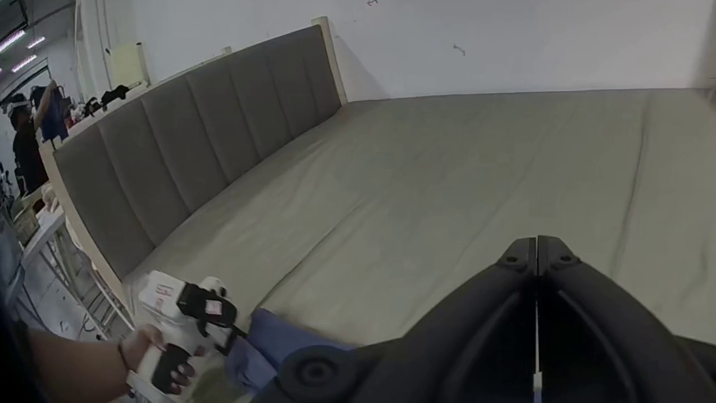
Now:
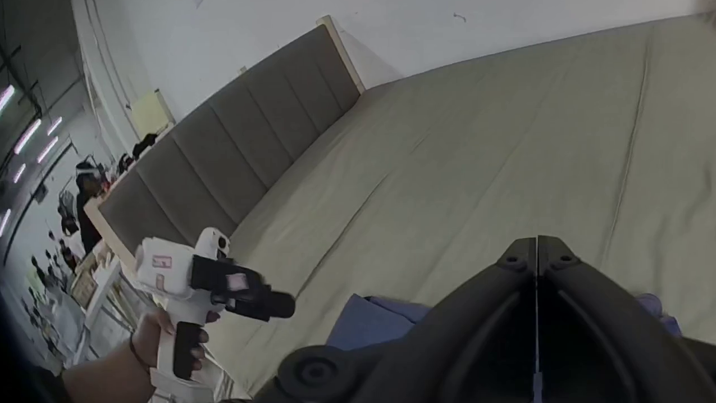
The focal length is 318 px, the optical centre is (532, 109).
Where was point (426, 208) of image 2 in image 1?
[402, 249]
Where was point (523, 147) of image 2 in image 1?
[513, 201]
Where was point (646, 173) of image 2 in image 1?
[642, 248]
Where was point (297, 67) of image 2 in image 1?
[284, 63]
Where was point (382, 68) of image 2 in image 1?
[369, 84]
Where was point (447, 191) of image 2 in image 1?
[427, 235]
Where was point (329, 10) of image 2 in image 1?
[326, 12]
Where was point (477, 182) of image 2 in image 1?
[461, 231]
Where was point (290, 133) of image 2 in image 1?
[262, 130]
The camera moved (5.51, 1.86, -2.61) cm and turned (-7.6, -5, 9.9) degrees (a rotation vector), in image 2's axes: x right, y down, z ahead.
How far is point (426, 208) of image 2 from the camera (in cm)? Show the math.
Match in image 1: (402, 249)
Lens distortion: too large to triangulate
Depth ≈ 52.5 cm
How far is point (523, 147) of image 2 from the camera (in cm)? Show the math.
Match in image 1: (513, 201)
Lens distortion: small
Corrected for the turn = (513, 201) rotated by (7.6, 5, -9.9) degrees = (553, 156)
Disparity in x = 553 − 523 = 30 px
Pixels from centre = 553 − 532 = 21 px
Depth = (focal length × move right − pixels from centre × move ahead) ÷ disparity = (318 × 5.51 − 21 × (-2.61)) ÷ 30 = (1752.18 − (-54.81)) ÷ 30 = 1806.99 ÷ 30 = 60.2 cm
